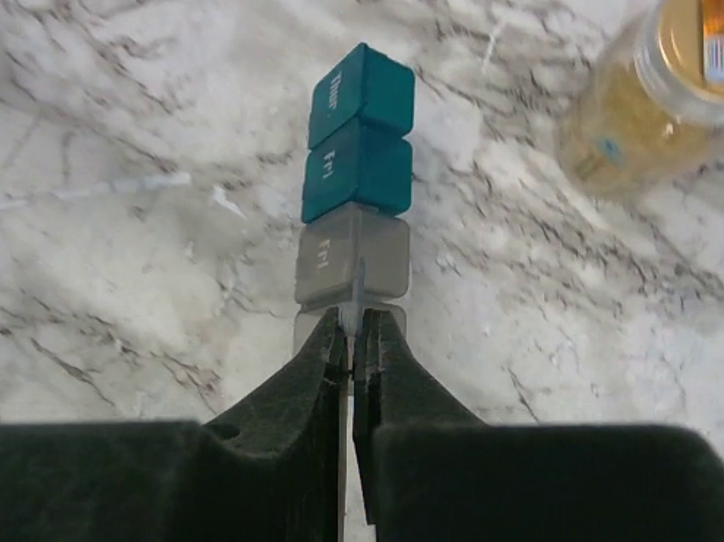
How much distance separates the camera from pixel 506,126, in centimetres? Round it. 24 cm
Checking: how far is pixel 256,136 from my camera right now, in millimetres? 249 mm
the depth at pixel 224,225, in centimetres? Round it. 25 cm
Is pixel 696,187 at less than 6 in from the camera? nope
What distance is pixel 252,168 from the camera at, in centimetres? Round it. 25 cm
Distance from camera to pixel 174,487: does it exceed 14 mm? yep
